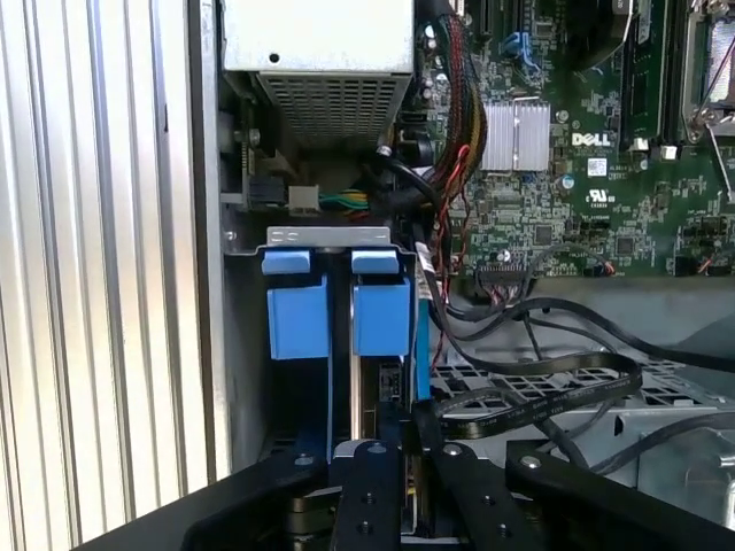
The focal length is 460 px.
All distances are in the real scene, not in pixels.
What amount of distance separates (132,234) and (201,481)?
180 millimetres

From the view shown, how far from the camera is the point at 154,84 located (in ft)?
0.987

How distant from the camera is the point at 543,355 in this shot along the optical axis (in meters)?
0.319

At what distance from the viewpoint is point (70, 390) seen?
31.0cm

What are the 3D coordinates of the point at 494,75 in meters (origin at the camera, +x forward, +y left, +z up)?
(0.296, -0.083, 0.135)

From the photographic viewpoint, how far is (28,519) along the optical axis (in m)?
0.313

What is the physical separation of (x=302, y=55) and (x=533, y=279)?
23.2 centimetres

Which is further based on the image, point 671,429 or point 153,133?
point 153,133

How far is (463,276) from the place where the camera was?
1.014ft

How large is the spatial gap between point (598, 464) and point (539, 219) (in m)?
0.155

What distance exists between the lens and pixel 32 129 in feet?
0.966

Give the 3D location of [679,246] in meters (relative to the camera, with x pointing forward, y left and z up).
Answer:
(0.320, -0.222, 0.025)

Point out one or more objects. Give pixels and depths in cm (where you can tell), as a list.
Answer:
- disk (379,316): 16.3 cm
- flat black wire (531,412)

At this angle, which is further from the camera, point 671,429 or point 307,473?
point 671,429

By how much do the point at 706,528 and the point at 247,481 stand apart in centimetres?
8.4

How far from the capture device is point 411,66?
152 mm

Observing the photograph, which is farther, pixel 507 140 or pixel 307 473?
pixel 507 140

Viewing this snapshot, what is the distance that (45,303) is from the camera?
304 mm
